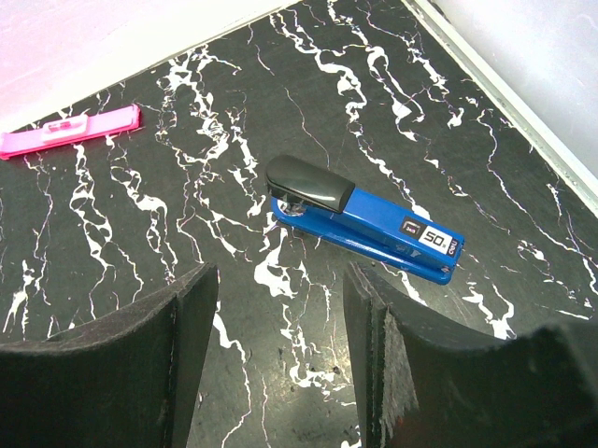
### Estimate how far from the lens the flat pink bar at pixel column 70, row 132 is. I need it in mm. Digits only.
379

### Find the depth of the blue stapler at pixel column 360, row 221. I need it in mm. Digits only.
248

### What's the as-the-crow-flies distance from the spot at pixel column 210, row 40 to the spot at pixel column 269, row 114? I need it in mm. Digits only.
139

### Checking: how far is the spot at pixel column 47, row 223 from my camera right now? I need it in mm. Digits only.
349

